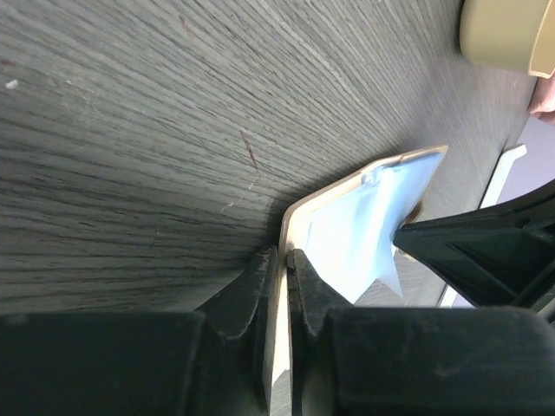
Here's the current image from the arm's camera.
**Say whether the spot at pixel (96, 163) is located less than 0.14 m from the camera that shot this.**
Yes

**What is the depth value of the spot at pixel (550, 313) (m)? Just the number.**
0.198

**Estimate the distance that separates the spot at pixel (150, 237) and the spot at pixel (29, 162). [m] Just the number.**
0.036

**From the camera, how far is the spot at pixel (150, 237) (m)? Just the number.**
0.100

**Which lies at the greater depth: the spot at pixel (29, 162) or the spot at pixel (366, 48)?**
spot at pixel (366, 48)

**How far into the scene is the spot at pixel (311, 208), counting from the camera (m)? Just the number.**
0.153

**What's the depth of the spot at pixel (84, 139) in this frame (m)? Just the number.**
0.077

